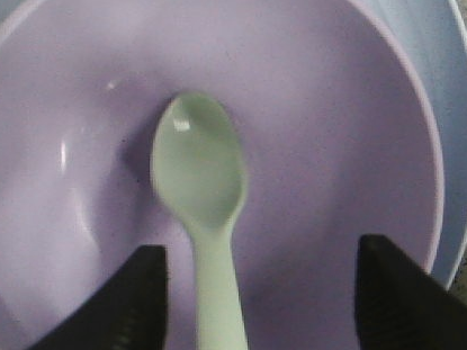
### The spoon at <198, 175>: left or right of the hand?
left

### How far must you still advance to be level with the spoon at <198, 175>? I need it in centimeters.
5.5

